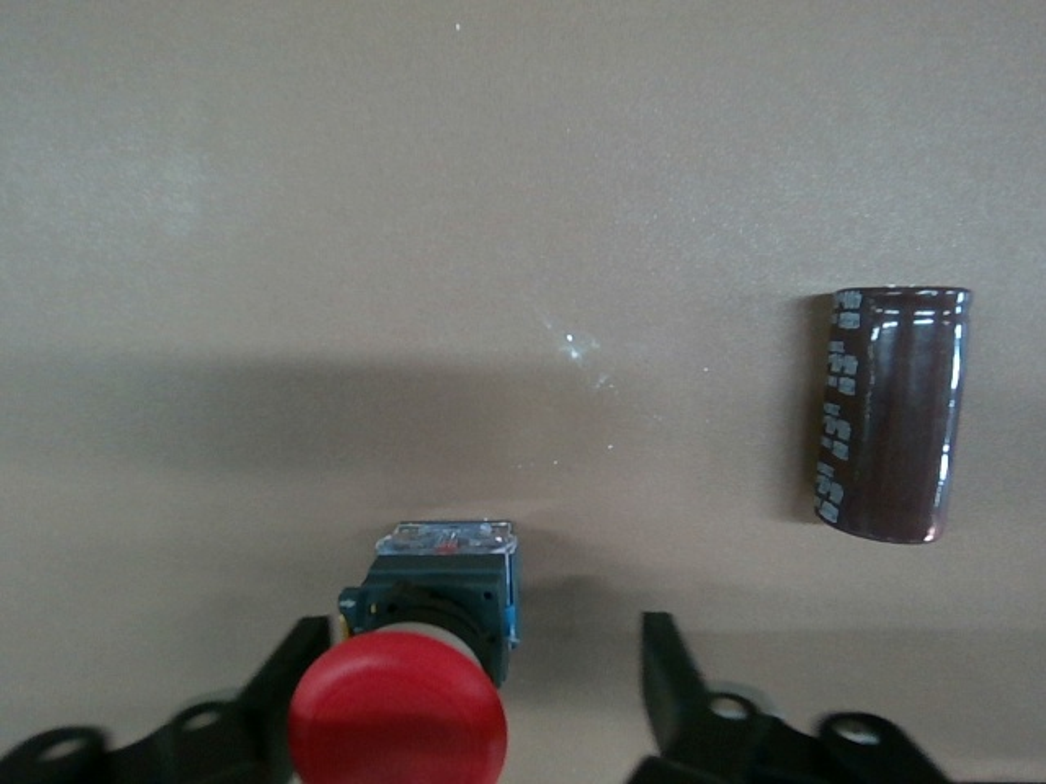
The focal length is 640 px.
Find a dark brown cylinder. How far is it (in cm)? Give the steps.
Position in the image: (889, 412)
Endpoints: (876, 539), (903, 286)
Size in the image = √((903 - 876)² + (539 - 286)²) = 254 px
True size ≈ 6.2 cm
Depth = focal length · true size / size in the image = 640 · 6.2 / 254 = 15.6 cm
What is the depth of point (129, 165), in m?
0.168
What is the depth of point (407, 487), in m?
0.179
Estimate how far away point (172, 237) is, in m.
0.170
